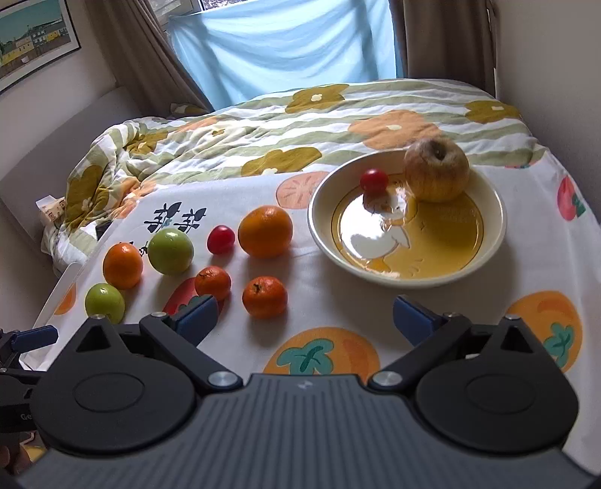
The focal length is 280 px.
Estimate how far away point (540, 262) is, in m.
0.199
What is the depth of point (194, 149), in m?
1.056
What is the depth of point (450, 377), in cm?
5.3
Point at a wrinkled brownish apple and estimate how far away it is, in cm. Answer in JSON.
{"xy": [437, 167], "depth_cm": 24.3}
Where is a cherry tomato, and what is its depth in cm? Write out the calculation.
Pixel: (222, 238)
Edge pixels: (221, 225), (221, 254)
Size in pixels = 254 - 225 = 29 px
Actual size ≈ 3.3 cm
Distance from the camera = focal length · actual size / size in pixels = 280 · 3.3 / 29 = 31.9 cm
